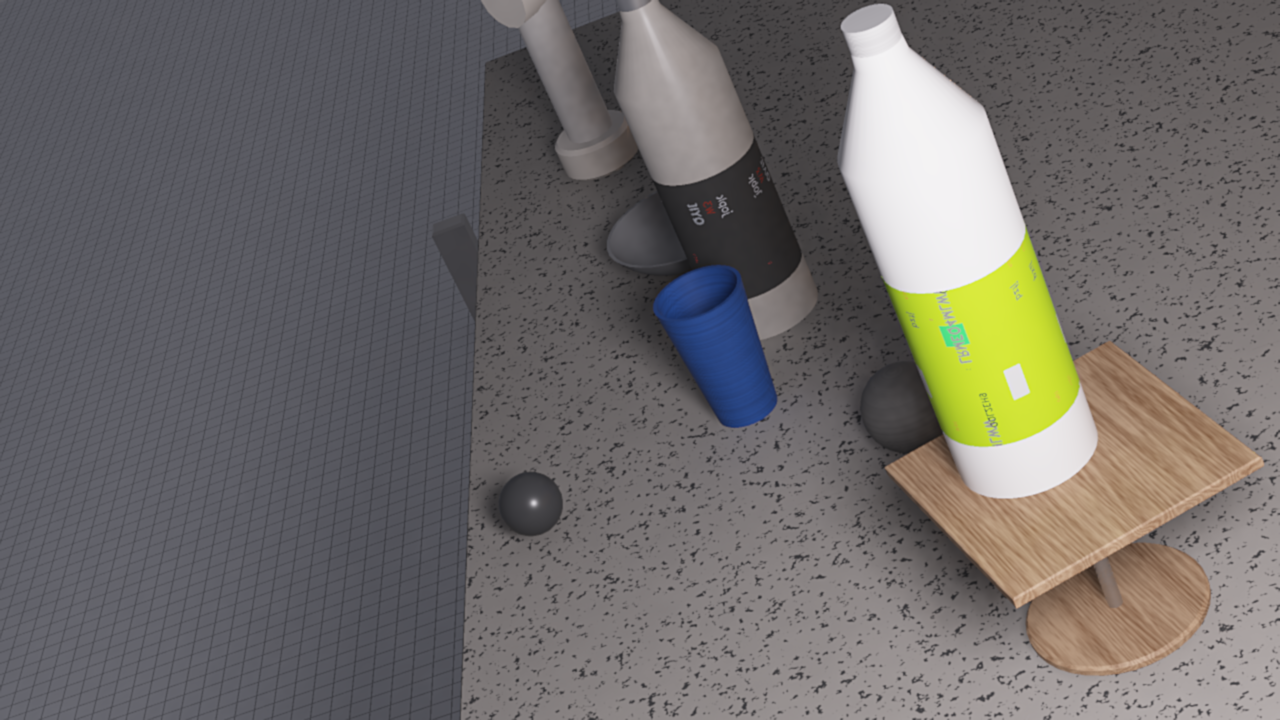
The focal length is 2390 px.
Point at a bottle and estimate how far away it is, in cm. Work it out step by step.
Position in the image: (959, 267)
Edges: (881, 275), (1023, 223)
Size in the image = √((1023 - 881)² + (275 - 223)²) = 151 px
Physical size ≈ 8.6 cm
Depth = focal length · physical size / size in the image = 2390 · 8.6 / 151 = 136.1 cm
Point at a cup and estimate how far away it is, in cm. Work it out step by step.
Position in the image: (719, 343)
Edges: (690, 272), (741, 426)
Size in the image = √((741 - 690)² + (426 - 272)²) = 162 px
Physical size ≈ 12.5 cm
Depth = focal length · physical size / size in the image = 2390 · 12.5 / 162 = 184.4 cm
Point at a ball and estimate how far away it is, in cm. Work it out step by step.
Position in the image: (530, 503)
Edges: (499, 504), (562, 504)
Size in the image = 562 - 499 = 63 px
Physical size ≈ 4.8 cm
Depth = focal length · physical size / size in the image = 2390 · 4.8 / 63 = 182.1 cm
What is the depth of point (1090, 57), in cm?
211.6
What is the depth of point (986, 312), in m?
1.37
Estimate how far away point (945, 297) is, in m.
1.36
